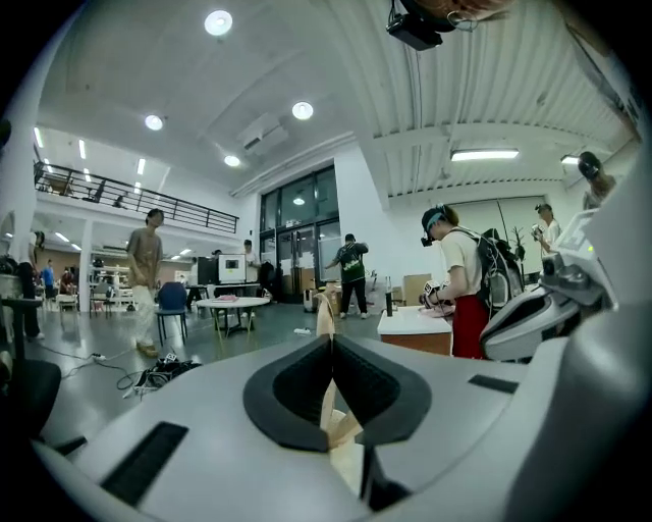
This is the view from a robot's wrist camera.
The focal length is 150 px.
Can you tell how far point x=367, y=280 is from the camera (m)? Digits only.
3.10
Tell me how far it is between point x=352, y=319 and point x=254, y=135. I need it in m. Digits only.
5.19
Distance of point x=341, y=191 from the lens (m)? Digits only.
3.89
i need the depth for point x=285, y=149
I need it in m. Digits only.
4.40
